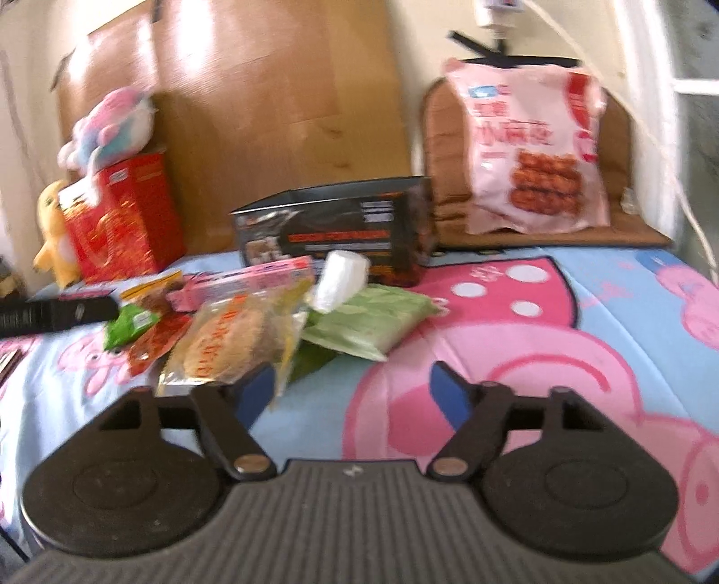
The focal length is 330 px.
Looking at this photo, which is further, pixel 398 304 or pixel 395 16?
pixel 395 16

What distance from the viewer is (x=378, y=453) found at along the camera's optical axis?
0.463 ft

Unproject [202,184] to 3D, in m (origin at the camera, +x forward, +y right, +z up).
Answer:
(0.512, -0.255, 0.180)

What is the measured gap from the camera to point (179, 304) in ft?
0.88

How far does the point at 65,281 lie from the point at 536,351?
2.491 ft

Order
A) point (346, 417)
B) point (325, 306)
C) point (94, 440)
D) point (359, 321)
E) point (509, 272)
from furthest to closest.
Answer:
1. point (509, 272)
2. point (325, 306)
3. point (359, 321)
4. point (346, 417)
5. point (94, 440)

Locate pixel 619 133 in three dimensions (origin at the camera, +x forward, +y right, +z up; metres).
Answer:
(0.366, 0.432, 0.253)

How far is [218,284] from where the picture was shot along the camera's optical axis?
0.26 metres

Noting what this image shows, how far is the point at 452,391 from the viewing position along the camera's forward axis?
0.342ft

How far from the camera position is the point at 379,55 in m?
0.38

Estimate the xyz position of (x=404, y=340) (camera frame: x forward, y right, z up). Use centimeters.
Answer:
(21.9, 3.5, -3.3)

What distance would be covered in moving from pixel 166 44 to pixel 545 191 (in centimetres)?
64.2

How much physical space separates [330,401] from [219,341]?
7.2 centimetres

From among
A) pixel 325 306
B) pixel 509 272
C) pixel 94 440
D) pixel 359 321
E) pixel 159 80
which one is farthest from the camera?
pixel 159 80

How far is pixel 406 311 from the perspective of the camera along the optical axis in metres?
0.21

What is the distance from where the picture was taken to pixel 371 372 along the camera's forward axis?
0.20 metres

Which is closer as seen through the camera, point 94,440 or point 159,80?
point 94,440

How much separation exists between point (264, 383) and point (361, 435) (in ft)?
0.21

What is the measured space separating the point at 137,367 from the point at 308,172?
0.38 metres

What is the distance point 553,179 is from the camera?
33.2cm

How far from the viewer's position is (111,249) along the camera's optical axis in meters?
0.45

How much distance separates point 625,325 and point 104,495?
0.914 feet

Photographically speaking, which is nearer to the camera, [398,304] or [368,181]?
[398,304]
